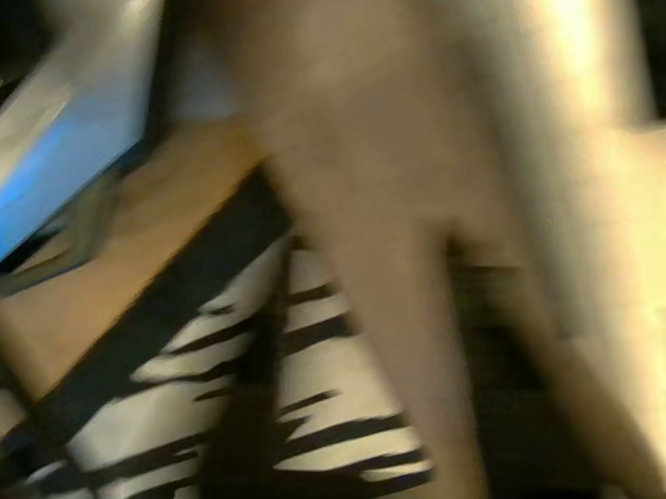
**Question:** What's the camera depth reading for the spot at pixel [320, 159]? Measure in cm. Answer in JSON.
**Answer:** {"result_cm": 64.3}

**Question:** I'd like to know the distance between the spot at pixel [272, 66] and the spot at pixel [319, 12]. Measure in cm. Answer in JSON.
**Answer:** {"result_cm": 8.3}

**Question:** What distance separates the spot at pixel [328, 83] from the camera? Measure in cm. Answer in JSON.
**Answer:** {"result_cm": 60.5}

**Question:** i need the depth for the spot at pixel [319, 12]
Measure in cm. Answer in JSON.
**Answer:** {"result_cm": 57.5}

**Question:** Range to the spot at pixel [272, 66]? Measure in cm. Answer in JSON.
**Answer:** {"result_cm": 60.3}

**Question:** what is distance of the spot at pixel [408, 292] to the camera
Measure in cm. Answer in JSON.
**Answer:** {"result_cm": 70.6}

